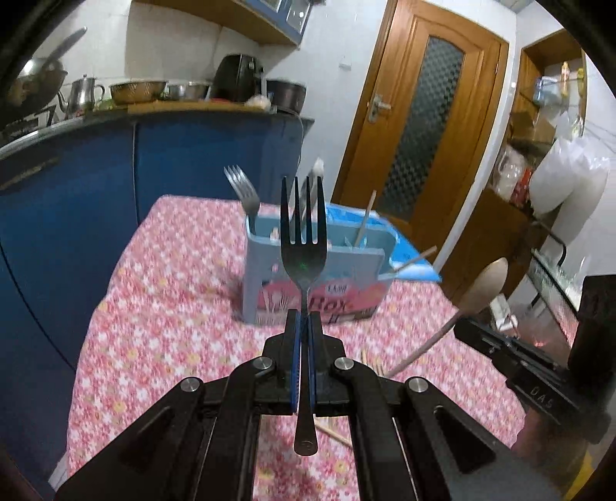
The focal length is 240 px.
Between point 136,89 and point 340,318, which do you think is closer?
point 340,318

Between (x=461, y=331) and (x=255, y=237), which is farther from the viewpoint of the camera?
(x=255, y=237)

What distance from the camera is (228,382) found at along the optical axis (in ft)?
0.227

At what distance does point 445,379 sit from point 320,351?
270 mm

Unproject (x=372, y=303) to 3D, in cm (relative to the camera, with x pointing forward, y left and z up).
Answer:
(30.3, -8.6, -6.2)

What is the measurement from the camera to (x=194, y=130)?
1.854 feet

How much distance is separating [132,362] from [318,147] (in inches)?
62.14

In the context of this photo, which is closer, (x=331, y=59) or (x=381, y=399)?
(x=381, y=399)

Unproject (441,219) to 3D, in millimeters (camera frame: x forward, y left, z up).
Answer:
(1418, -916, 257)

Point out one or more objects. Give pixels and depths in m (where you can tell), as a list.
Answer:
- metal fork [303, 246]
- counter [218, 108]: 0.584 m

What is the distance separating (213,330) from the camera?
0.794 feet

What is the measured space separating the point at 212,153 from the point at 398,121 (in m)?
1.082

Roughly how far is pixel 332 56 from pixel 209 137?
114.9 cm

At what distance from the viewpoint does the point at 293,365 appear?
0.268ft

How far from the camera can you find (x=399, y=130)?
1195mm

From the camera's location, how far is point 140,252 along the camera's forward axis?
299mm

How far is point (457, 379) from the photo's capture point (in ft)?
0.811

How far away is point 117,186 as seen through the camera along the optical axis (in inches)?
15.75
